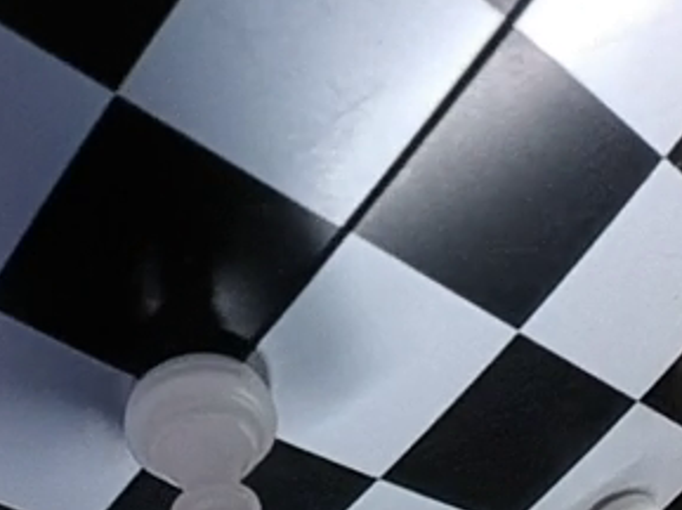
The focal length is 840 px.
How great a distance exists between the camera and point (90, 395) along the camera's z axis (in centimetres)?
10.5

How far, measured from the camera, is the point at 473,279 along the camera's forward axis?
11.0 cm

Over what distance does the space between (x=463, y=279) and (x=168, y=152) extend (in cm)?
4.3

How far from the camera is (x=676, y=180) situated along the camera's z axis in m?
0.11

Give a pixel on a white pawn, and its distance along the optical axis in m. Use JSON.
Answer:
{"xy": [206, 487], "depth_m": 0.095}

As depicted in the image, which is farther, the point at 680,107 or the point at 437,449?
the point at 437,449

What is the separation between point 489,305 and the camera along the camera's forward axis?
0.11 m

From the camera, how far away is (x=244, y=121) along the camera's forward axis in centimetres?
9.1

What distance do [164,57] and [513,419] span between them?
77 mm

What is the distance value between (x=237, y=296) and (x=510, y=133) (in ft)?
0.13

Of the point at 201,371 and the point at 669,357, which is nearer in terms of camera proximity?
the point at 201,371

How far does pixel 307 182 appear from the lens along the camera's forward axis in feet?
0.32

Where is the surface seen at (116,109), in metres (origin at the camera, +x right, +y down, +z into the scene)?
(-0.024, -0.015, 0.087)

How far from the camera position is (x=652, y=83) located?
10.2 centimetres

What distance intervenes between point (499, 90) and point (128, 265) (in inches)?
1.91

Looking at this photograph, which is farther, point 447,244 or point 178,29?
point 447,244

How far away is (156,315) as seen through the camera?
0.332ft

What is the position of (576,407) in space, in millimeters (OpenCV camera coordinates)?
(38, 25, 129)
